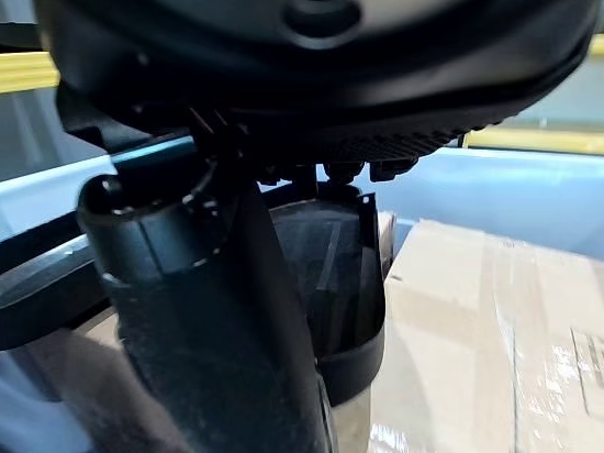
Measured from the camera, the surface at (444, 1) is 4.4 cm away.
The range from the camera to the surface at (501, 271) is 24.5 cm.
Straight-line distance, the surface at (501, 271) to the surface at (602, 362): 8.5 cm.
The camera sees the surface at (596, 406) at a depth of 14.9 cm.
